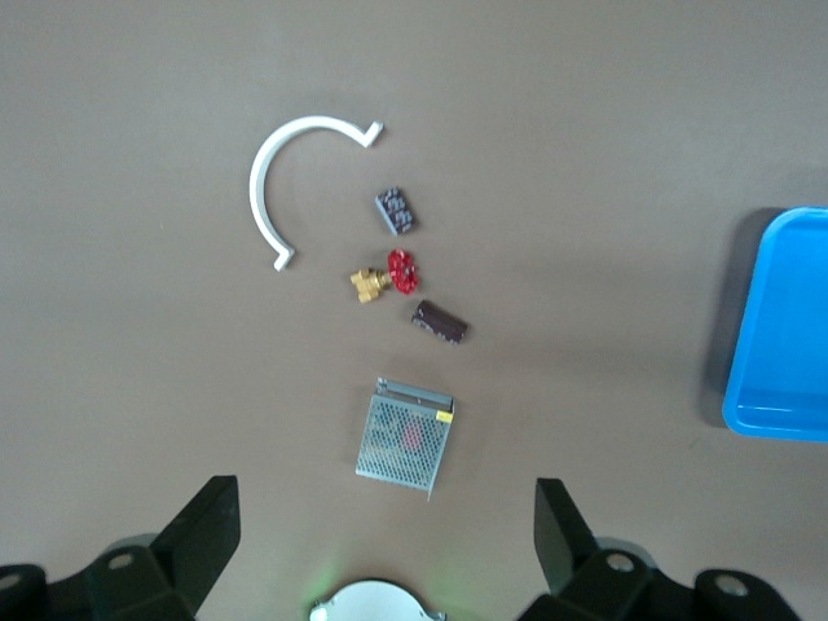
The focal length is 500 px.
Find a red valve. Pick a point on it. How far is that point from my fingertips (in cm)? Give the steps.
Where the fingertips would meet: at (386, 505), depth ≈ 16.4 cm
Red valve: at (401, 261), depth ≈ 55.7 cm
Ahead = object depth − fingertip depth = 55.7 − 16.4 = 39.3 cm
Right of the fingertips ≈ -0.8 cm
Down from the fingertips ≈ -12.2 cm
Total distance = √(ahead² + right² + down²) = √(39.3² + (-0.8)² + (-12.2)²) = 41.2 cm
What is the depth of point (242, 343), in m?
0.63
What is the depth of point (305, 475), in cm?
67.2
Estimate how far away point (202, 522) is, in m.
0.12
